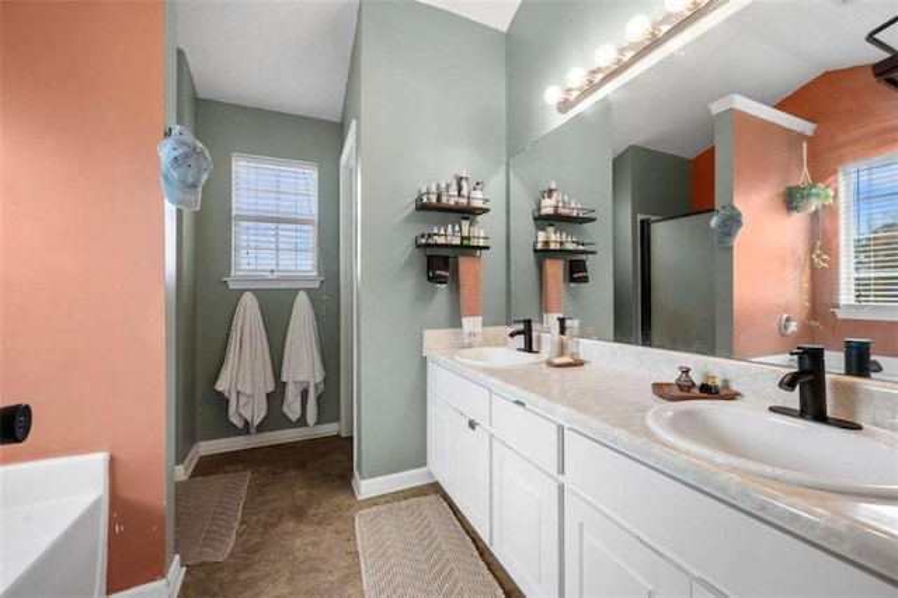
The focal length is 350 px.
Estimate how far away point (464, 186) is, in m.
2.129
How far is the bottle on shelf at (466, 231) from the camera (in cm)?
213.1
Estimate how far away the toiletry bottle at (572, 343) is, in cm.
173.8
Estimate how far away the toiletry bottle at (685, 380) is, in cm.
116.8
